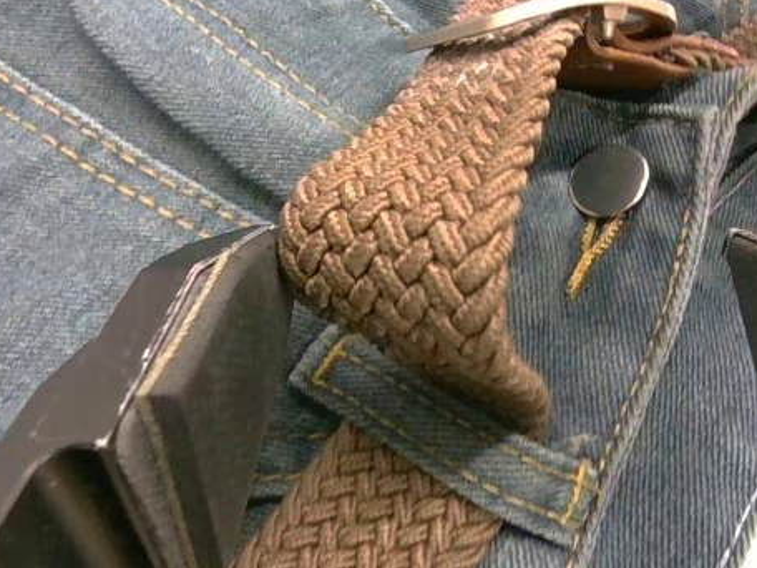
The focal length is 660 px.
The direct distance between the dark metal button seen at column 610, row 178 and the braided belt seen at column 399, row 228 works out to 6.5 cm.
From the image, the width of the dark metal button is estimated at 1.6 cm.
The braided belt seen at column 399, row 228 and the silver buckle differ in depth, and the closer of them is the braided belt.
